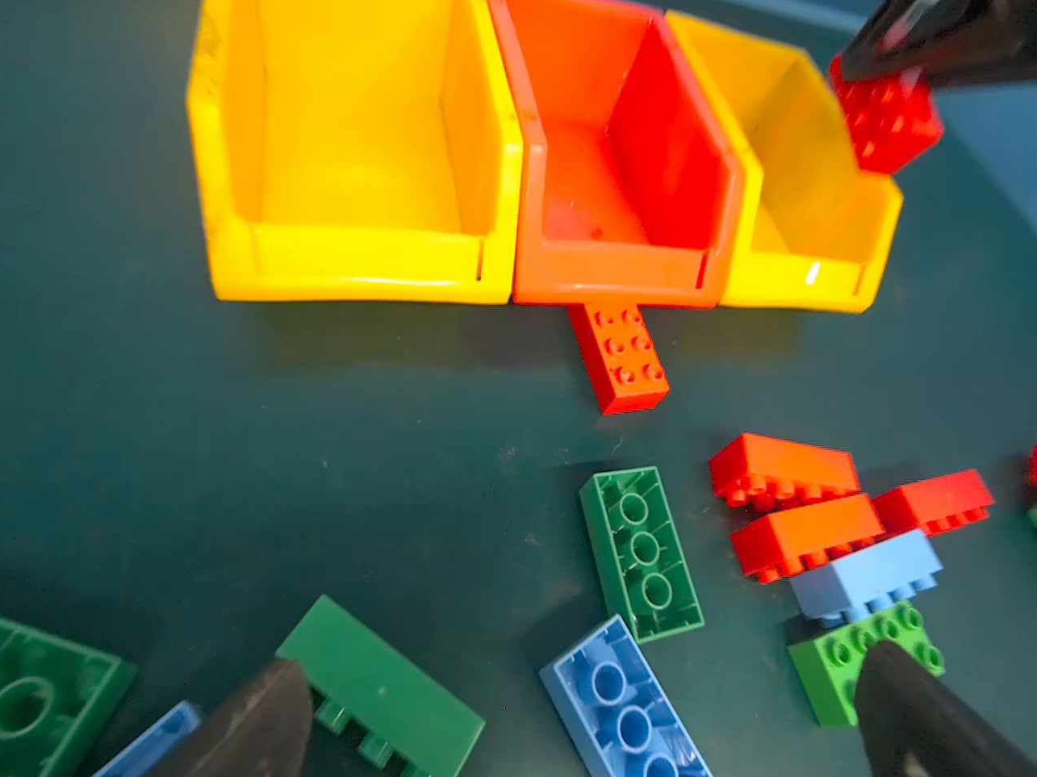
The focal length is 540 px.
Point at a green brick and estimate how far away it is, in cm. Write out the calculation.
Position in the image: (641, 561)
Edge pixels: (596, 566), (678, 540)
Apparent size = √((678 - 596)² + (566 - 540)²) = 86 px
Actual size ≈ 3.7 cm
Depth = focal length · actual size / apparent size = 540 · 3.7 / 86 = 23.2 cm
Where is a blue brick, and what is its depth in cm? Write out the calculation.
Position in the image: (641, 755)
Edge pixels: (581, 756), (670, 705)
Apparent size = √((670 - 581)² + (756 - 705)²) = 103 px
Actual size ≈ 3.5 cm
Depth = focal length · actual size / apparent size = 540 · 3.5 / 103 = 18.3 cm
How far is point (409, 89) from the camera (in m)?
0.325
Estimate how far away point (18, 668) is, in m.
0.148
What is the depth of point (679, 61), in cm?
31.0
